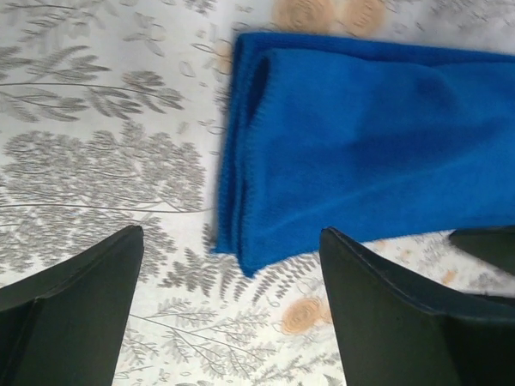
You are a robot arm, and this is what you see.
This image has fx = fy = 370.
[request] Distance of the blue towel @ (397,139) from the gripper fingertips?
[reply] 0.172 meters
